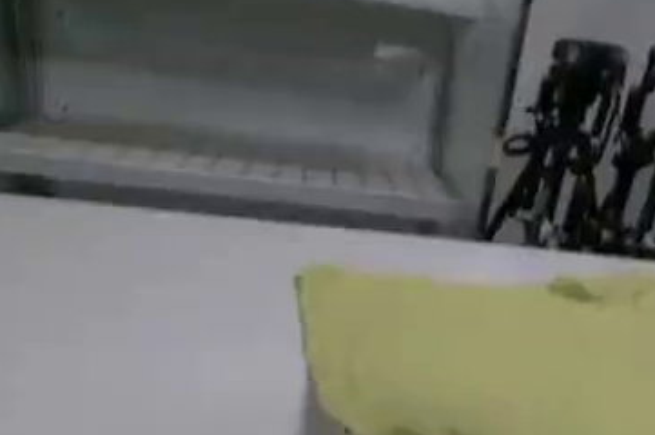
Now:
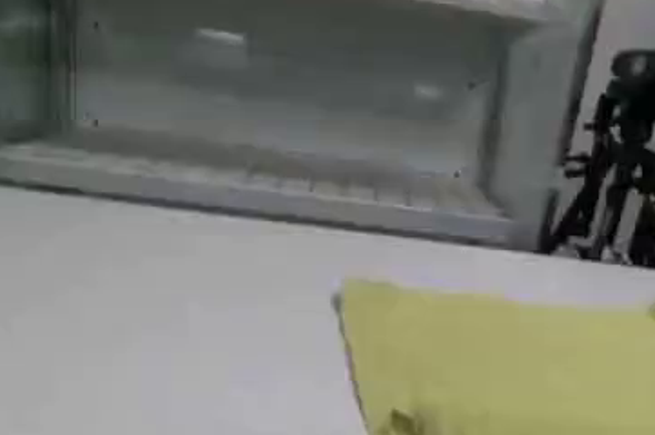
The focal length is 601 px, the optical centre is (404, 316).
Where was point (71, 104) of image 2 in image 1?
[39, 91]
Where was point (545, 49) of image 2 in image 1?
[485, 41]
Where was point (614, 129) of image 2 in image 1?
[554, 111]
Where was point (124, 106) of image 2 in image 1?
[91, 92]
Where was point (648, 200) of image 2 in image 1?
[580, 180]
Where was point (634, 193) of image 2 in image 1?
[568, 172]
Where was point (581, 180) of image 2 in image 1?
[525, 158]
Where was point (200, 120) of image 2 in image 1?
[165, 105]
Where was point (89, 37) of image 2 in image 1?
[54, 26]
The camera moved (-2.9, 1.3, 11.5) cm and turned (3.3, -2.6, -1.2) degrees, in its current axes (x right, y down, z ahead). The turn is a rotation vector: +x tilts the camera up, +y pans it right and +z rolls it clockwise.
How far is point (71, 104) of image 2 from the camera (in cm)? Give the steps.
Match in image 1: (39, 91)
Lens distortion: small
Corrected for the turn = (39, 91) rotated by (-3.3, 2.6, 1.2) degrees = (86, 128)
Disparity in y = 128 - 104 = 24 px
Pixels from centre = 128 - 316 = -188 px
Depth = (focal length · move down - pixels from centre · move ahead) / disparity = (601 · 1.3 - (-188) · 11.5) / 24 = (781.3 - (-2162)) / 24 = 2943.3 / 24 = 122.6 cm
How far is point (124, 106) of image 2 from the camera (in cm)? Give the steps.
Match in image 1: (91, 92)
Lens distortion: small
Corrected for the turn = (91, 92) rotated by (-3.3, 2.6, 1.2) degrees = (135, 129)
Disparity in y = 129 - 106 = 23 px
Pixels from centre = 129 - 316 = -187 px
Depth = (focal length · move down - pixels from centre · move ahead) / disparity = (601 · 1.3 - (-187) · 11.5) / 23 = (781.3 - (-2150.5)) / 23 = 2931.8 / 23 = 127.5 cm
